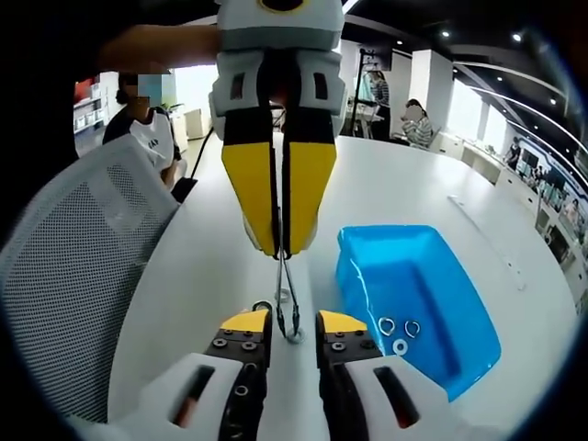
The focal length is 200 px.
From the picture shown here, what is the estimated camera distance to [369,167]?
446mm

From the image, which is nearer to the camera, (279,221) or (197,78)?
(279,221)

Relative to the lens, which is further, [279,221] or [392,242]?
[392,242]

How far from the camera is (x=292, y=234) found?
0.249ft

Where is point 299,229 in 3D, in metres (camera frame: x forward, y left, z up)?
(0.076, -0.001, -0.002)

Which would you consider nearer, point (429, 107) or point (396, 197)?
point (396, 197)

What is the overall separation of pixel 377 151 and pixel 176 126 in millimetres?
3233

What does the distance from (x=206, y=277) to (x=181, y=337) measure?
71mm

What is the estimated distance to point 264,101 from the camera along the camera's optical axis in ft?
0.27

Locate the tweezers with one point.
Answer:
[283,277]

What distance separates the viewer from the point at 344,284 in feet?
0.53

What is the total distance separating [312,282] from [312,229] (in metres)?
0.12

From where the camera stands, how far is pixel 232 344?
0.07 metres

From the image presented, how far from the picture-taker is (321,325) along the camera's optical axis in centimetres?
8.7

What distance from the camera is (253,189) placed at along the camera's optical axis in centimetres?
7.4

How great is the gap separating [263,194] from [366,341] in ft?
0.25

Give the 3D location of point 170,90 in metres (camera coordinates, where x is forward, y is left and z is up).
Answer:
(2.786, 2.715, 2.893)

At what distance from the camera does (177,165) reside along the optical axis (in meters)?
0.76
